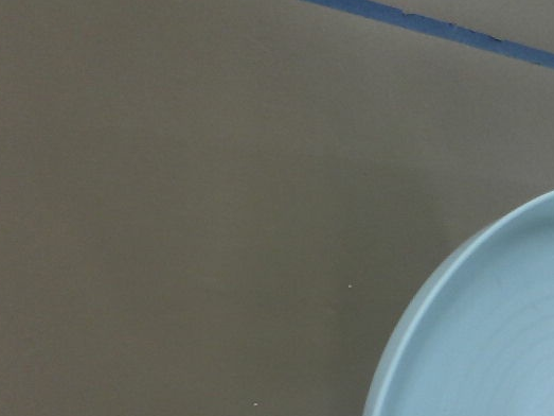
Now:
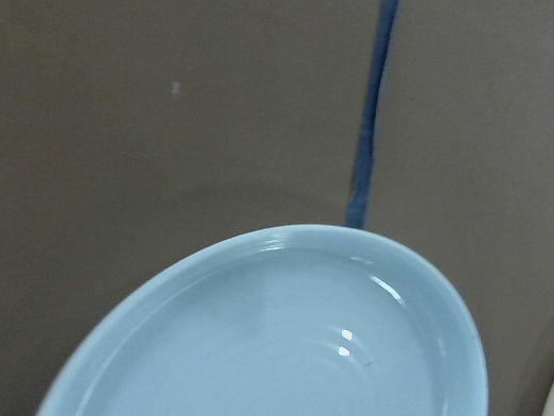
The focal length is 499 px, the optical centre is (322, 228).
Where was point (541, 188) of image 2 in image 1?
out of view
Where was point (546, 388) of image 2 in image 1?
out of view
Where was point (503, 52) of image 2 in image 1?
out of view
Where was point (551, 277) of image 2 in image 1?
out of view
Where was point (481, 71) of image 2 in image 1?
out of view
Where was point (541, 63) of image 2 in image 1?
out of view
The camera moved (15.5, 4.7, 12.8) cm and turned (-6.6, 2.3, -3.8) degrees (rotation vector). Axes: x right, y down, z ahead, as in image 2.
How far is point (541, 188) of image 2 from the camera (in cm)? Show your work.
In image 1: out of view, so can't triangulate
Estimated depth ≈ 25.6 cm
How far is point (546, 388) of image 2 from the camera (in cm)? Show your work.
In image 1: out of view, so can't triangulate
Estimated depth ≈ 27.4 cm
